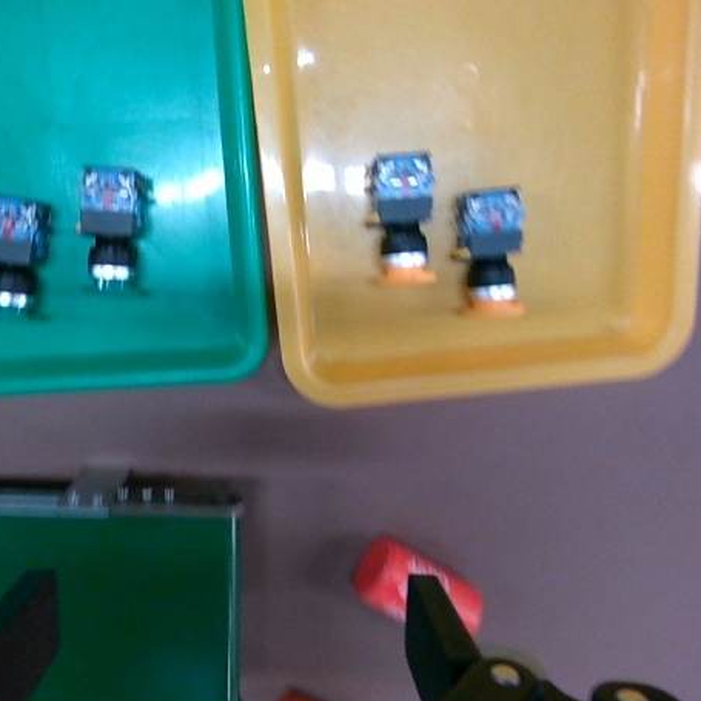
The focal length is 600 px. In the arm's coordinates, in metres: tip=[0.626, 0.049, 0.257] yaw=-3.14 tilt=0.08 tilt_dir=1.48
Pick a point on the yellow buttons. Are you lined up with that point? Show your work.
Yellow buttons: at (402, 214)
Spot straight below the gripper: (260, 384)
Gap right in the picture: about 0.088 m
Gap up in the picture: about 0.112 m
Picture right, in the arm's axes = (cos(yaw), sin(yaw)) = (cos(-3.14), sin(-3.14)) = (-1.000, -0.002)
Picture up, in the arm's axes = (-sin(yaw), cos(yaw)) = (0.002, -1.000)
Move = gap right * picture right + gap up * picture up = 0.088 * (-1.000, -0.002) + 0.112 * (0.002, -1.000) = (-0.088, -0.112) m
Goal = tip + move = (0.626, 0.049) + (-0.088, -0.112) = (0.538, -0.063) m
Distance to move = sqrt((-0.088)^2 + (-0.112)^2) = 0.142 m
Lined up (within 0.02 m)? 0.142 >= 0.02, so no
